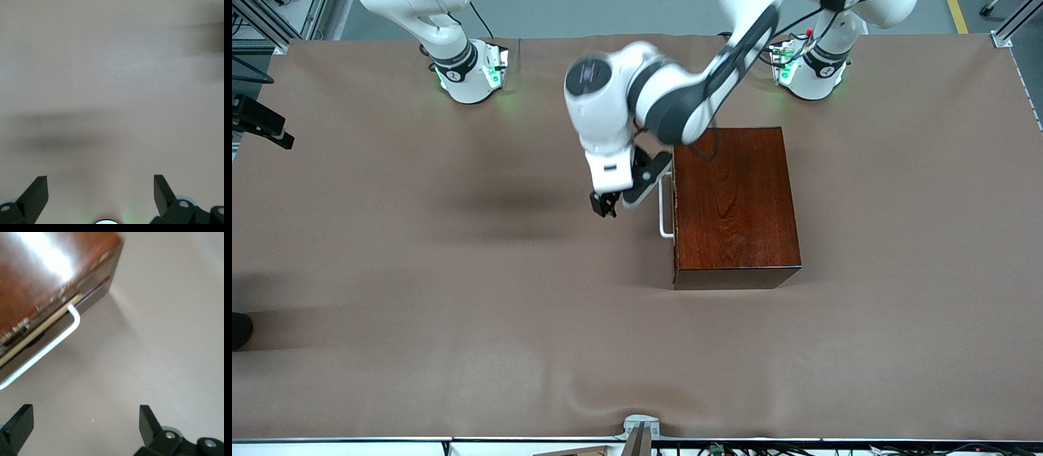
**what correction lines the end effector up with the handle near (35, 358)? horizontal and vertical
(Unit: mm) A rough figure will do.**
77mm left and 37mm up should do it.

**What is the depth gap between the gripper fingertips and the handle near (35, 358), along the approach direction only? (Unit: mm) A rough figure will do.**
Close to 93mm.

